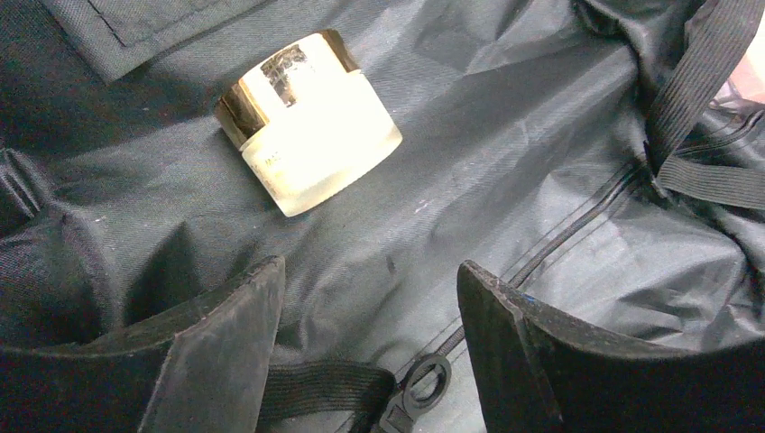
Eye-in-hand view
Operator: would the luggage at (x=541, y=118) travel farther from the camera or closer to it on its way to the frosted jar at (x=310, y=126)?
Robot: closer
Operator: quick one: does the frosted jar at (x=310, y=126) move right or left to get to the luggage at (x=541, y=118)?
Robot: right
